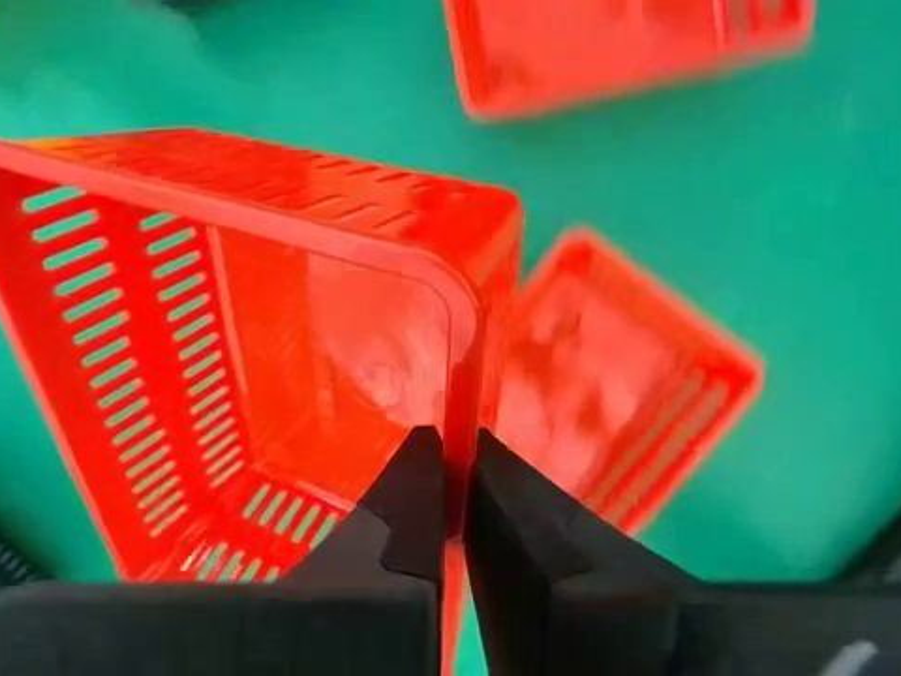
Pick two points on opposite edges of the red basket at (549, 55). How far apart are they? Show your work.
True size ≈ 16.4 cm
Edge pixels: (455, 60), (753, 60)
Apparent size = 753 - 455 = 298 px
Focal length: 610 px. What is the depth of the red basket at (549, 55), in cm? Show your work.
Distance = focal length × true size / apparent size = 610 × 16.4 / 298 = 33.6 cm
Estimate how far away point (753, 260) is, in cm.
33.3
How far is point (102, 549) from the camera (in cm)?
40.0
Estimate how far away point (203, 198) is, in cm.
9.8
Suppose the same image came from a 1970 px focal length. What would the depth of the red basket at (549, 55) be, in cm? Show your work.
Distance = focal length × true size / apparent size = 1970 × 16.4 / 298 = 108.4 cm
